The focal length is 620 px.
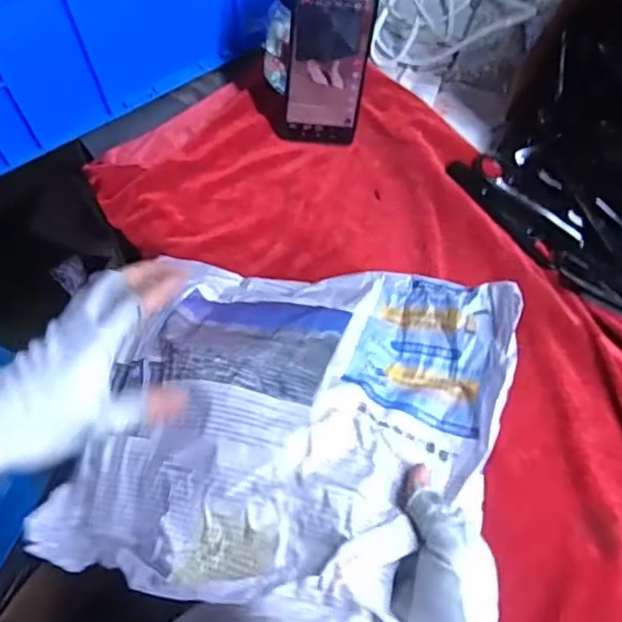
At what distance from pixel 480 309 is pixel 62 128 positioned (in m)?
0.449

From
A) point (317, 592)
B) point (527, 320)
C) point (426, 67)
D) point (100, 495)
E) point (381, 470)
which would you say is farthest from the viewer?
point (426, 67)

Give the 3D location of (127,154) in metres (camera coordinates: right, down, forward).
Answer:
(-0.193, -0.165, 0.631)

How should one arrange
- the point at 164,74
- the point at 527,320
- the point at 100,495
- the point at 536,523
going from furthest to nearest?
the point at 164,74 > the point at 527,320 > the point at 536,523 > the point at 100,495

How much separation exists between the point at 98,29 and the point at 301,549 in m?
0.491

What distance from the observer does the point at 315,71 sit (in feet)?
1.963

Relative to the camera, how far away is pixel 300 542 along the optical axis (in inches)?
14.71

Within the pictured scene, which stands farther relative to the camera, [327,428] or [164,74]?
[164,74]

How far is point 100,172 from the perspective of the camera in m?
0.615

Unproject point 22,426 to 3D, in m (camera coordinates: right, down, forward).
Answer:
(-0.154, 0.061, 0.328)

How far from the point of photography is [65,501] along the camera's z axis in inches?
18.61

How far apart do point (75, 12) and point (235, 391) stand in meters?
0.378

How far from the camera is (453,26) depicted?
2.464 ft

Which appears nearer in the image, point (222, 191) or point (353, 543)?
point (353, 543)

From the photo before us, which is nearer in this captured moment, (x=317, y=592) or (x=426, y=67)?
(x=317, y=592)

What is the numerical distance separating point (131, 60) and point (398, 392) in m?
0.433

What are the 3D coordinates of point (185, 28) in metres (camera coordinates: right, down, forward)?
(-0.131, -0.295, 0.622)

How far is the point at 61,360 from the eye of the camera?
34.2 centimetres

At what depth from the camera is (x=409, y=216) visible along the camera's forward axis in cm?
62.9

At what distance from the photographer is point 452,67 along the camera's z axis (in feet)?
2.342

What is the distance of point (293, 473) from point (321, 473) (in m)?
0.017

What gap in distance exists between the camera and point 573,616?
0.505m

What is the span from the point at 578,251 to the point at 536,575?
0.297 meters
